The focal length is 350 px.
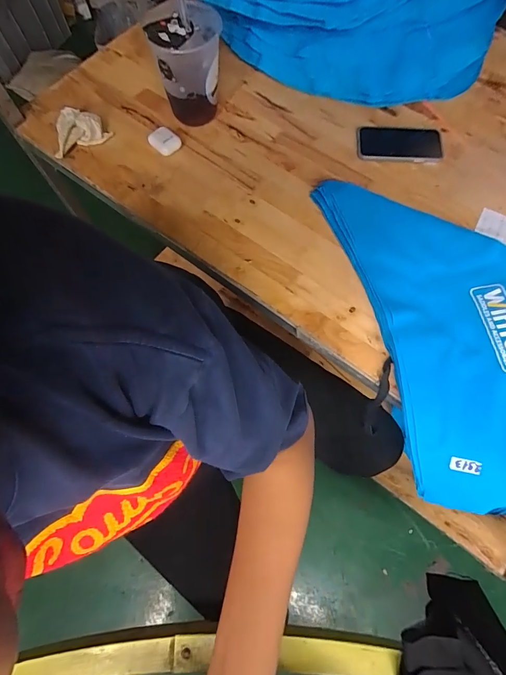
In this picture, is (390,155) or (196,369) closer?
(196,369)

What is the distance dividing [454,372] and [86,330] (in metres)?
0.456

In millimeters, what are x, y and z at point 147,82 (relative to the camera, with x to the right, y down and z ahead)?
(-200, -485, 669)

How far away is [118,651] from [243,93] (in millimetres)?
927

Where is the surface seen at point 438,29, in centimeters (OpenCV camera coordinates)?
(30.4, -50.5, 57.9)

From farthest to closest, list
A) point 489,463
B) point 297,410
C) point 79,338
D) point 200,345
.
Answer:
point 489,463, point 297,410, point 200,345, point 79,338

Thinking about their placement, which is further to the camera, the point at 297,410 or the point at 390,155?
the point at 390,155

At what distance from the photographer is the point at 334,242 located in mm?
561

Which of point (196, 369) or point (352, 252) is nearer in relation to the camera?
point (196, 369)

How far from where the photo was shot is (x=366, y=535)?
114.6 cm

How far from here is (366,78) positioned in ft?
2.038

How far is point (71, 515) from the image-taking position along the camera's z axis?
0.301 meters

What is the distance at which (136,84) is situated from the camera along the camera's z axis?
676 mm

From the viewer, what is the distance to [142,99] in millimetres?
674

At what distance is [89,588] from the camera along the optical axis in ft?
3.482

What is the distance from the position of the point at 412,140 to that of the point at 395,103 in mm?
94

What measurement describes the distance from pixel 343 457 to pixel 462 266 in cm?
36.5

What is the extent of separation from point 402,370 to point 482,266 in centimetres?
20.0

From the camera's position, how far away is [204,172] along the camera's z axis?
0.612 metres

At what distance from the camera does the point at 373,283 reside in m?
0.515

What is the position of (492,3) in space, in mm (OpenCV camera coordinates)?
(407, -569, 600)

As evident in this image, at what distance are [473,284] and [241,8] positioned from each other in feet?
1.825

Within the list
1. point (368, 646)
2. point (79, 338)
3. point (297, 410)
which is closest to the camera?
point (79, 338)
